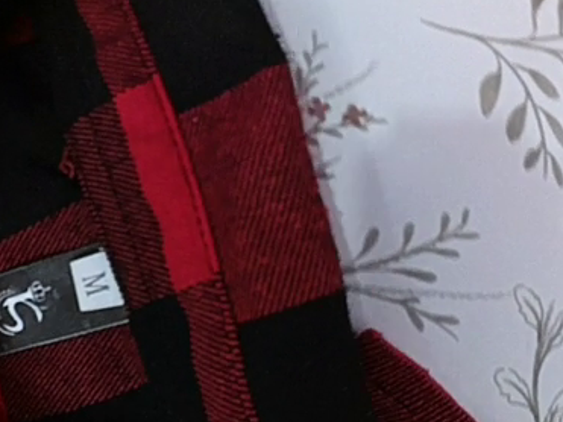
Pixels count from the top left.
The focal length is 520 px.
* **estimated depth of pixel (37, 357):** 9.2 cm
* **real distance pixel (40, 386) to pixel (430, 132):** 9.0 cm
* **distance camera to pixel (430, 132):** 9.3 cm
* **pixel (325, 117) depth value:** 9.4 cm
